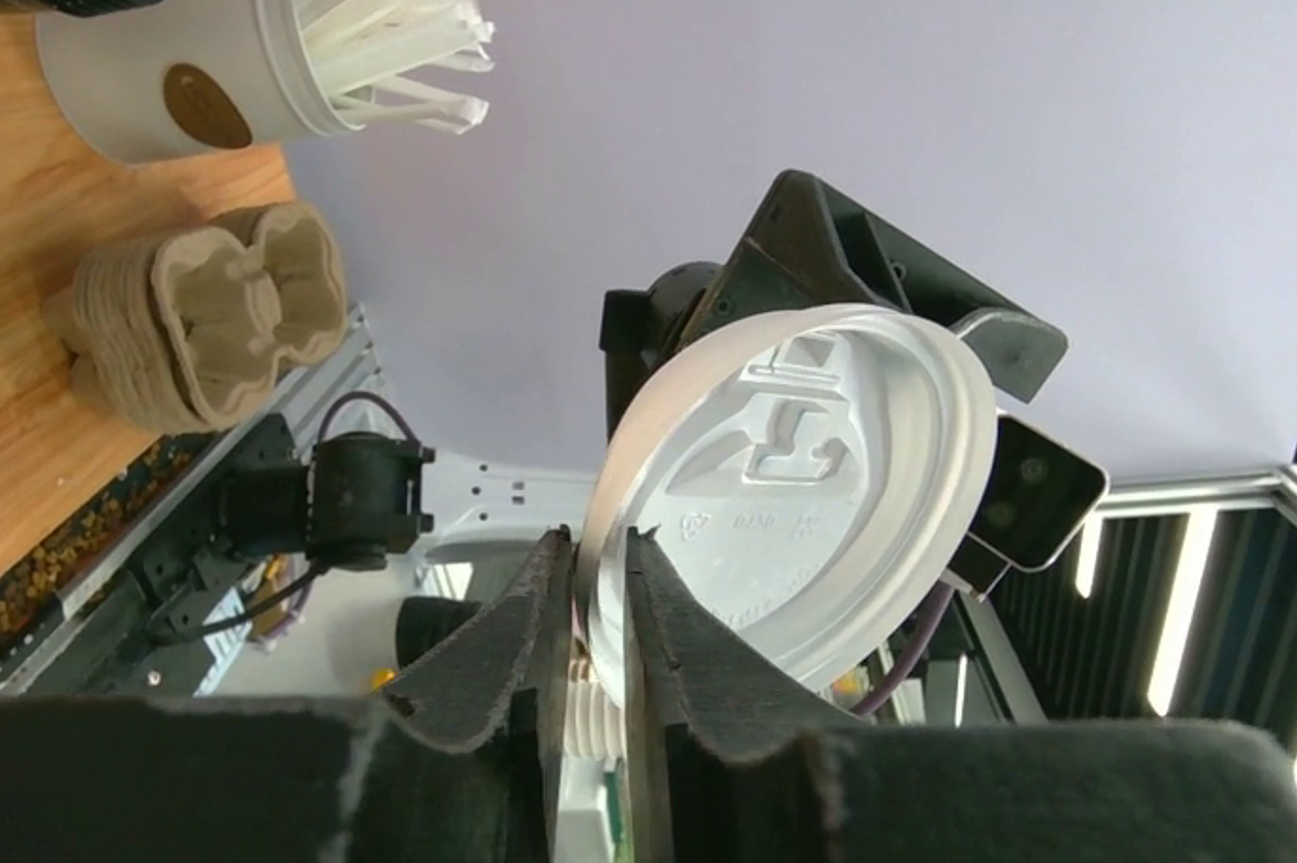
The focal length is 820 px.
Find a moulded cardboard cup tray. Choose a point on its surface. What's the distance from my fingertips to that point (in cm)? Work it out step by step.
Where the fingertips would meet: at (597, 541), depth ≈ 14.9 cm
Moulded cardboard cup tray: at (205, 324), depth ≈ 49.0 cm
Ahead = object depth − fingertip depth = 49.0 − 14.9 = 34.1 cm
Right of the fingertips ≈ -23.9 cm
Down from the fingertips ≈ -9.0 cm
Straight-line distance = √(ahead² + right² + down²) = √(34.1² + (-23.9)² + (-9.0)²) = 42.6 cm
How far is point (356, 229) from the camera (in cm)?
79.3
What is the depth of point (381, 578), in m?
0.833
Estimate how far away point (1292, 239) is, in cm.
71.2
